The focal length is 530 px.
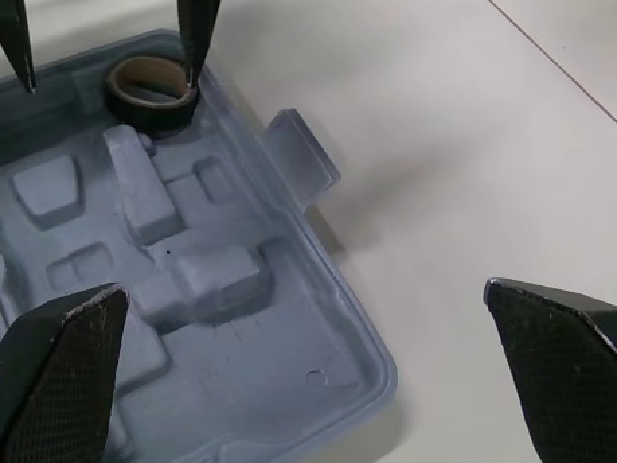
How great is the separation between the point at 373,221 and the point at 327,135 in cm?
5.2

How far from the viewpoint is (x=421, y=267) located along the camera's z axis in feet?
0.748

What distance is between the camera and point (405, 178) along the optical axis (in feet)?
0.829

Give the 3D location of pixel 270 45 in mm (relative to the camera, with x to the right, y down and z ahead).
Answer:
(-21, -100, 287)

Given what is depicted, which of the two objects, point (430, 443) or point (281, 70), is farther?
point (281, 70)

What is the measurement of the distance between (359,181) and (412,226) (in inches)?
1.27

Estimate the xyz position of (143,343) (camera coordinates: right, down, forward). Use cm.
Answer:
(-6.1, 4.1, 18.7)

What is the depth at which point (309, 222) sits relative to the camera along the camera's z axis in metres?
0.232

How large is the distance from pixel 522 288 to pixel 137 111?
18.8 centimetres

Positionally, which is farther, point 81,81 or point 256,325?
point 81,81

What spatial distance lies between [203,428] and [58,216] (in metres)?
0.107

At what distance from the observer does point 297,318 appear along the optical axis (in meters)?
0.203

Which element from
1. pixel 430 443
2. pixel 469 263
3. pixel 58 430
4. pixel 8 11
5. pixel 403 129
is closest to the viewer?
pixel 58 430

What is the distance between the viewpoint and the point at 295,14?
302 mm

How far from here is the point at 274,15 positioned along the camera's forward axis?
29.9 cm

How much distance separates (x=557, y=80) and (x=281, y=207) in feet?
0.614

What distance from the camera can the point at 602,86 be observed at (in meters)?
0.308

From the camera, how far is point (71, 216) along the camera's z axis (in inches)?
8.40

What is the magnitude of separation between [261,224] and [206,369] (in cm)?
6.4

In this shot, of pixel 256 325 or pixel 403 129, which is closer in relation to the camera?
pixel 256 325

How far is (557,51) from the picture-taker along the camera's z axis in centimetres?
31.7

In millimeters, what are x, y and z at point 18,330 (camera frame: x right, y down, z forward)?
(-41, 14, 70)

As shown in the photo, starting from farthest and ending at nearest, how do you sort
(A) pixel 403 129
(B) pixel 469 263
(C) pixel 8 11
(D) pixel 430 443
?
(A) pixel 403 129, (B) pixel 469 263, (D) pixel 430 443, (C) pixel 8 11
